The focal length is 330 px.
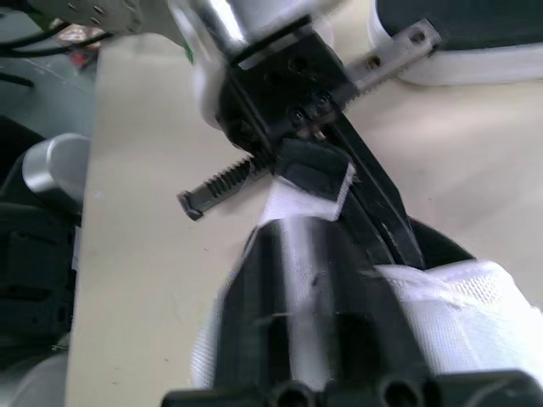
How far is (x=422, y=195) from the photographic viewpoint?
149 millimetres

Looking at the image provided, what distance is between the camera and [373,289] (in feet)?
0.254

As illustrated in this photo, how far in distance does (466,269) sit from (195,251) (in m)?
0.117

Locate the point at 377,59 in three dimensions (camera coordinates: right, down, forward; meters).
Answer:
(0.037, -0.051, 0.114)

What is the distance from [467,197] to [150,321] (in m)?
0.154

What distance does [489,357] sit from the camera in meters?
0.072

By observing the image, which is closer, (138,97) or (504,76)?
(504,76)

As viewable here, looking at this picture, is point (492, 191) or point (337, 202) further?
point (492, 191)

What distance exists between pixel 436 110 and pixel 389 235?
9.8cm

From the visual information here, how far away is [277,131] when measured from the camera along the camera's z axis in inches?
3.88

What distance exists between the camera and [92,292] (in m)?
0.169

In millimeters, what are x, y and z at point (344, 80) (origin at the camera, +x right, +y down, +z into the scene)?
(24, -41, 108)

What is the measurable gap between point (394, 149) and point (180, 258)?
11.7 cm

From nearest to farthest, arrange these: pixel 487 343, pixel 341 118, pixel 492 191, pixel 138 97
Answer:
1. pixel 487 343
2. pixel 341 118
3. pixel 492 191
4. pixel 138 97

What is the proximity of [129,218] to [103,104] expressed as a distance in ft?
0.288

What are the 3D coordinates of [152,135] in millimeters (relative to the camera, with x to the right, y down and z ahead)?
(-72, -42, 196)

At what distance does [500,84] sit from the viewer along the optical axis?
162 mm

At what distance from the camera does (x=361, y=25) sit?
19.0 centimetres

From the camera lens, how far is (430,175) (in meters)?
0.152

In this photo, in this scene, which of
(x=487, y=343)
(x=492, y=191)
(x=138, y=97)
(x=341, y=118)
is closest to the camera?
(x=487, y=343)

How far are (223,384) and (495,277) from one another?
0.072m

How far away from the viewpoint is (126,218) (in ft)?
0.590
